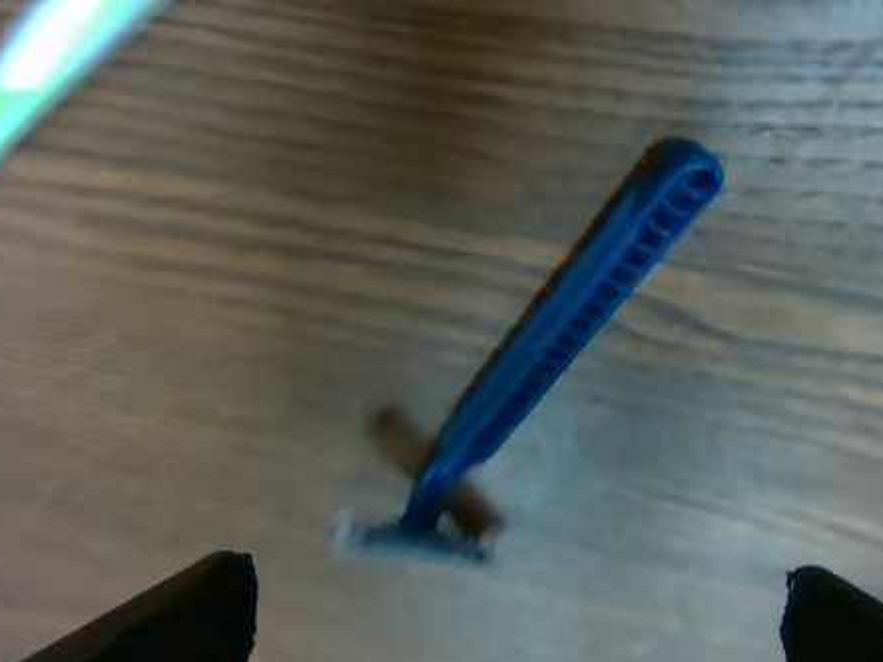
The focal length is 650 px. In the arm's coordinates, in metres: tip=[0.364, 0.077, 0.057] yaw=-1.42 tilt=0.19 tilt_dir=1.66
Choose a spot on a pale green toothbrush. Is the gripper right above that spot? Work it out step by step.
Pale green toothbrush: at (68, 30)
Spot straight below the gripper: (560, 400)
Error right in the picture ≈ -0.099 m
Error up in the picture ≈ 0.076 m
Picture right, in the arm's axes = (cos(yaw), sin(yaw)) = (cos(-1.42), sin(-1.42)) = (0.150, -0.989)
Picture up, in the arm's axes = (-sin(yaw), cos(yaw)) = (0.989, 0.150)
Move = error right × picture right + error up × picture up = -0.099 × (0.150, -0.989) + 0.076 × (0.989, 0.150) = (0.060, 0.109) m
Target = tip + move = (0.364, 0.077) + (0.060, 0.109) = (0.424, 0.186) m
Distance to move = √(0.060² + 0.109²) = 0.124 m
Lined up (within 0.02 m)? 0.124 ≥ 0.02, so no
